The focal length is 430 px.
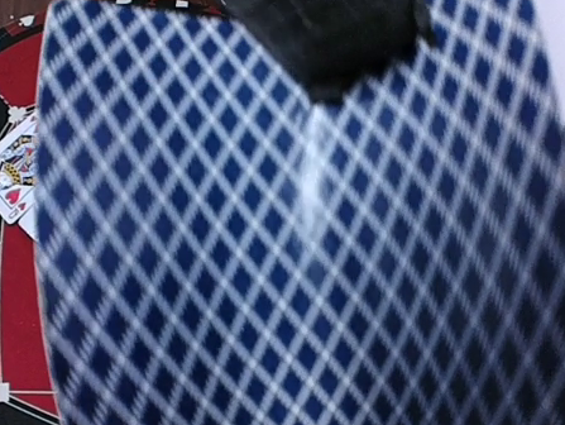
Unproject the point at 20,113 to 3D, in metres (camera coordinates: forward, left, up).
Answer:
(0.294, 0.209, 0.079)

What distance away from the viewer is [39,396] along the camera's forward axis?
231 millimetres

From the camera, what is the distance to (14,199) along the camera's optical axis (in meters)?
0.27

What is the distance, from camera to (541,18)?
449 millimetres

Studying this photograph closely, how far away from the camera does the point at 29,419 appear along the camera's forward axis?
0.732 feet

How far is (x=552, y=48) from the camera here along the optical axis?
1.470ft

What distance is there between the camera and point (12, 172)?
27.6 centimetres

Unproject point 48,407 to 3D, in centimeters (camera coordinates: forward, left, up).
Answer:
(23.0, 15.4, -12.3)

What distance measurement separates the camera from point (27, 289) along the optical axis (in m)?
0.25

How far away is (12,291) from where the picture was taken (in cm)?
24.9

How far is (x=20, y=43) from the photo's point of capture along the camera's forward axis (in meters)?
0.32
